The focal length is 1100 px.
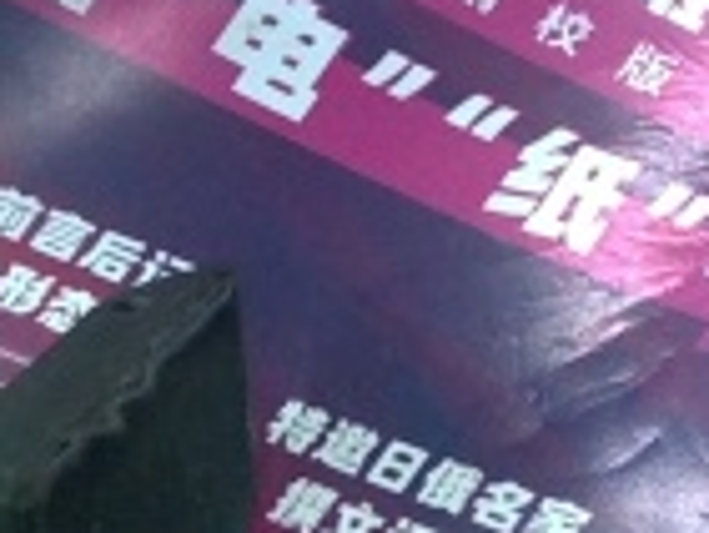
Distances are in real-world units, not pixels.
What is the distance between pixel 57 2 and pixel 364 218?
39 millimetres

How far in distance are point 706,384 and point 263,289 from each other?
0.041 m

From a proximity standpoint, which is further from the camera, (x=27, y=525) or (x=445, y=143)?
(x=445, y=143)

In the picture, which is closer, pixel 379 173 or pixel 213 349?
pixel 213 349

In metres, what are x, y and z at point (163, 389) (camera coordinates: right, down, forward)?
(-0.012, 0.008, 0.075)

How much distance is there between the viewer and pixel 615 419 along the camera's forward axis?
0.093 m

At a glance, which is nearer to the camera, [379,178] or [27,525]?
[27,525]

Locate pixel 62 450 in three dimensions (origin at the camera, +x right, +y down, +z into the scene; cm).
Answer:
(-1.6, 1.0, 6.5)

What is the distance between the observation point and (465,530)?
0.318 ft

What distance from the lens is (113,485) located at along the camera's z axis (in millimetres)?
68

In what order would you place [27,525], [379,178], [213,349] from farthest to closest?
[379,178] > [213,349] > [27,525]

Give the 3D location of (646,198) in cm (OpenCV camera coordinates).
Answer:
(2.6, -0.6, 9.6)

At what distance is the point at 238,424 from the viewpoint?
3.47 inches

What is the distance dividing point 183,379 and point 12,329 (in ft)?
0.133

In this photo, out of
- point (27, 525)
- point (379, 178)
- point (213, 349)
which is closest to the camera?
point (27, 525)

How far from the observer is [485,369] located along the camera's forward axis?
0.307 feet

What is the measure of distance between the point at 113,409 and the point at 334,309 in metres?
0.033

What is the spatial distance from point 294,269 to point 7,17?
0.039 metres

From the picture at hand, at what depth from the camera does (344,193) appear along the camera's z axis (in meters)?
0.106

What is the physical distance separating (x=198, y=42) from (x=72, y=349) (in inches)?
1.84

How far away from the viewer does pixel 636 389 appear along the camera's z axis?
9.0 cm

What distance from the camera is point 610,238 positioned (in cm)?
9.5

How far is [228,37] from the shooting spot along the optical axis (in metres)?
0.114
